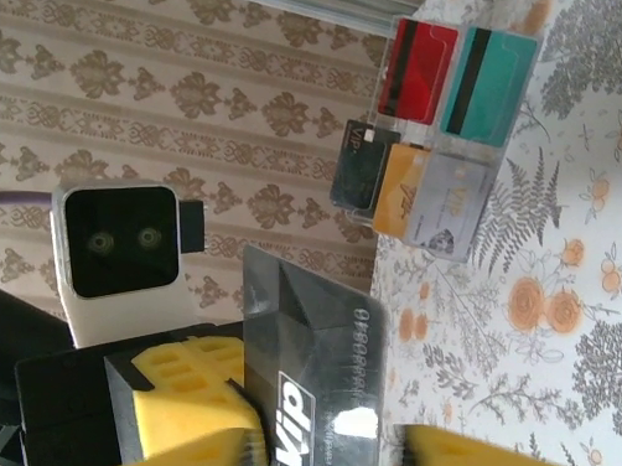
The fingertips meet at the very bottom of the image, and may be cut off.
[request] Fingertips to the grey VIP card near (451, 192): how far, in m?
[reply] Approximately 0.379 m
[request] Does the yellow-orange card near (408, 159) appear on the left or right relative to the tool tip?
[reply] Right
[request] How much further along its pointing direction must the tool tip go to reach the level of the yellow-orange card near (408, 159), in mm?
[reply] Approximately 378 mm
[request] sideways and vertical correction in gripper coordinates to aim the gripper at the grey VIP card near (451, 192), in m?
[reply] 0.119 m right, then 0.056 m down
